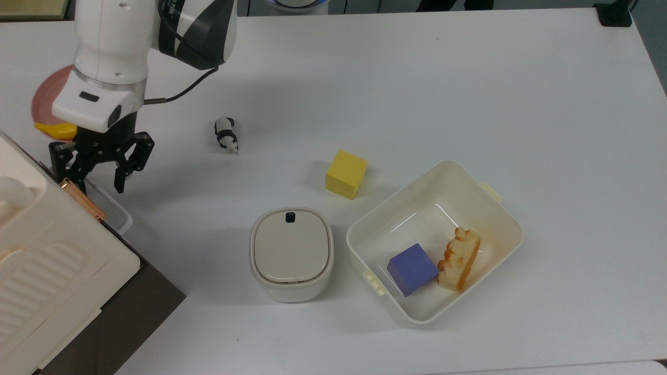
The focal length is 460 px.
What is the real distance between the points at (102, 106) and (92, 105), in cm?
1.1
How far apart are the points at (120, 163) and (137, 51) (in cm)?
20.6
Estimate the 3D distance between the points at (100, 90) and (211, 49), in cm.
14.8
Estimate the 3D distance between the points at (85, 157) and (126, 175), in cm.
7.9
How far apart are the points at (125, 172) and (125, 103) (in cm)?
16.8
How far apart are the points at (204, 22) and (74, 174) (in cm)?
29.1
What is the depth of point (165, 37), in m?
0.61
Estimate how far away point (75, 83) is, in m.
0.56
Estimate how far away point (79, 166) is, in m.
0.67
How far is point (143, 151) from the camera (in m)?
0.71
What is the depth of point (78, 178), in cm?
67.0
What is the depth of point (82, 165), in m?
0.66
